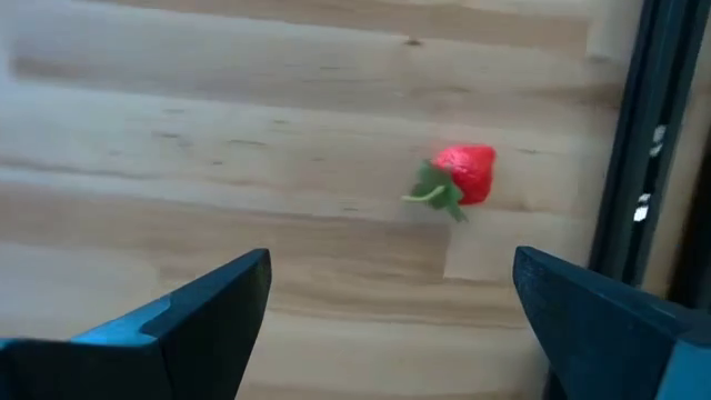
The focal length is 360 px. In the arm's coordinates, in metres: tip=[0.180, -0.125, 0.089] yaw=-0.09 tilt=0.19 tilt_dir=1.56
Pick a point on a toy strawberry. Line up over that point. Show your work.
Toy strawberry: pixel (464, 176)
Spot straight below the gripper: (380, 204)
Offset right in the picture ≈ 0.041 m
Offset up in the picture ≈ 0.019 m
Picture right, in the arm's axes = (cos(yaw), sin(yaw)) = (cos(-0.09), sin(-0.09)) = (0.996, -0.090)
Picture up, in the arm's axes = (-sin(yaw), cos(yaw)) = (0.090, 0.996)
Move = offset right × picture right + offset up × picture up = 0.041 × (0.996, -0.090) + 0.019 × (0.090, 0.996) = (0.043, 0.015) m
Goal = tip + move = (0.180, -0.125) + (0.043, 0.015) = (0.223, -0.110) m
Distance to move = √(0.043² + 0.015²) = 0.046 m
Already lined up (within 0.02 m)? 0.046 ≥ 0.02, so no
